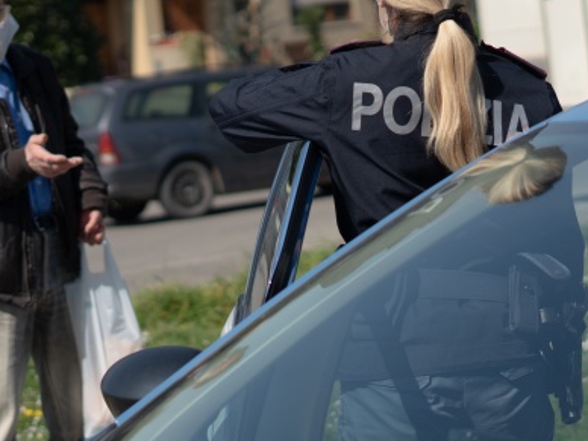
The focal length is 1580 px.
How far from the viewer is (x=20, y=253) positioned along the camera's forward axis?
4823 millimetres

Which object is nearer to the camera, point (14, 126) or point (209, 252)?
point (14, 126)

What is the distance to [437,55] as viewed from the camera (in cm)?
315

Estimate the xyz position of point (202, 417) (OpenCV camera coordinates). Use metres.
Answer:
(-0.14, 0.30, 2.42)

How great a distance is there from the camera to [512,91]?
3299mm

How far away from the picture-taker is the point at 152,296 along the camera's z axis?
9090mm

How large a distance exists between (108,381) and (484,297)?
28.3 inches

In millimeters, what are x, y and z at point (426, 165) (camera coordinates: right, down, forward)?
(272, -112, 3230)

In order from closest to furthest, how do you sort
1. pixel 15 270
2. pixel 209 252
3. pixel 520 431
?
pixel 520 431 < pixel 15 270 < pixel 209 252

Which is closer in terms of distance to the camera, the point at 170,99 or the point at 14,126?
the point at 14,126

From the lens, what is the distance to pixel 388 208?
324cm

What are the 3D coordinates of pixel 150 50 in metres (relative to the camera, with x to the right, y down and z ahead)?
(-3.38, -4.00, 37.14)

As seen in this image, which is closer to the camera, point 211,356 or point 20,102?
point 211,356

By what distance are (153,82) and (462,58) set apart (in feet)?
50.5

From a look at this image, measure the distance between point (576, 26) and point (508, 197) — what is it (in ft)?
38.6

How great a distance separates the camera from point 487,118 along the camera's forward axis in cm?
325

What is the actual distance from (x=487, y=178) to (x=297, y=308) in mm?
372

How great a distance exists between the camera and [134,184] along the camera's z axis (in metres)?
17.9

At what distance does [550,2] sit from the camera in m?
14.1

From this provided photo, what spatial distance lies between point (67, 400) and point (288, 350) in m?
2.81

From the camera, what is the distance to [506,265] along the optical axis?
7.84 feet

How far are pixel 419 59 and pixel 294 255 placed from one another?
47 cm

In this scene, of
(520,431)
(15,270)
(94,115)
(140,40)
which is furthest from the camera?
(140,40)
